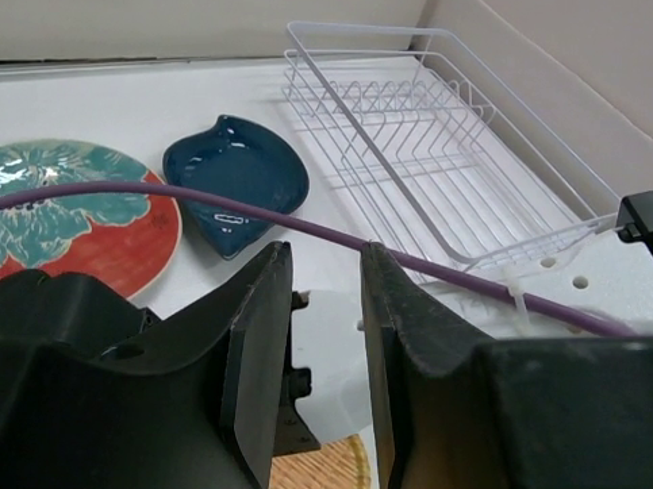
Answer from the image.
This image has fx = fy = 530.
gripper lateral delta to the floral plate located at (116, 238)	left by 20.6 centimetres
the floral plate located at (116, 238) along-axis offset from the jaw tips	19.6 centimetres
jaw tip to the woven plate located at (327, 478) distance	33.2 centimetres
